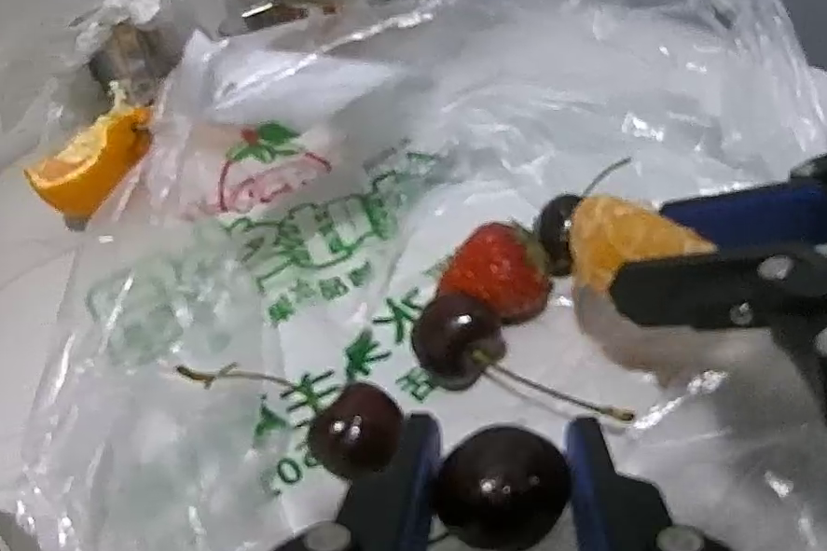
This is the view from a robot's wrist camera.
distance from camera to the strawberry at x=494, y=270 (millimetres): 180
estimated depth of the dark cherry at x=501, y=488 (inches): 4.0
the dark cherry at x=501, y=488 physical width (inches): 1.0
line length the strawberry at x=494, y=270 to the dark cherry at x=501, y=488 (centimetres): 8.9
